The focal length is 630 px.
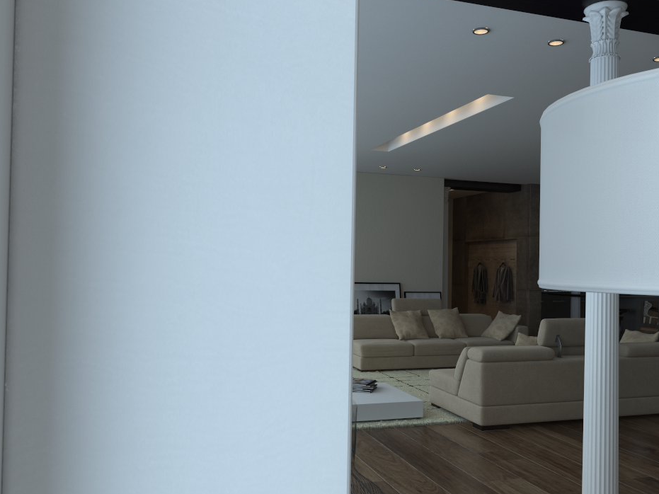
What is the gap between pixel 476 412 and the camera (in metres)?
5.43

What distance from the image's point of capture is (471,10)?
3.89 m

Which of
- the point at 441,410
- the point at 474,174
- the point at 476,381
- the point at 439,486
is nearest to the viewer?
the point at 439,486

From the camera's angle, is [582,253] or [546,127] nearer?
[582,253]

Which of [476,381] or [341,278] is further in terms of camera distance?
[476,381]

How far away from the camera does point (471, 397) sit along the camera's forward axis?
18.1 feet

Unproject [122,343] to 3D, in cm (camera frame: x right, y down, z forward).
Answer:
(-19, 9, 59)

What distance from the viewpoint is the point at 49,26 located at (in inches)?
22.7

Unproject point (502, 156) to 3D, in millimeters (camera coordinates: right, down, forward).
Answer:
(2446, -1282, 8837)

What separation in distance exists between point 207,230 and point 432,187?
10605 mm

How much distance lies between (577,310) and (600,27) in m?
9.77

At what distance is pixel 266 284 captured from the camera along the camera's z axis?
0.63 m

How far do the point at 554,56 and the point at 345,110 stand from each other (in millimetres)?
4558

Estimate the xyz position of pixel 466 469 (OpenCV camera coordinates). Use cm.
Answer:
(95, 155, 433)

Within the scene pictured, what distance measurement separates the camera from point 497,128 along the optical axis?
280 inches

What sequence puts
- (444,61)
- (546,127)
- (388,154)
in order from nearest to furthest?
(546,127)
(444,61)
(388,154)

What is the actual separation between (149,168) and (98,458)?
10.8 inches

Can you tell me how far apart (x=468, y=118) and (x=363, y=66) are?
2.06m

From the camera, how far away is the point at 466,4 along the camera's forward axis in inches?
150

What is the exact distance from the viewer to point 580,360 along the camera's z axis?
567 centimetres

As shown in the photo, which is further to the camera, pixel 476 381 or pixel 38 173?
pixel 476 381

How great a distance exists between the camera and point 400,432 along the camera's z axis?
17.4 ft

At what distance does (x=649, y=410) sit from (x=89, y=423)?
6388mm
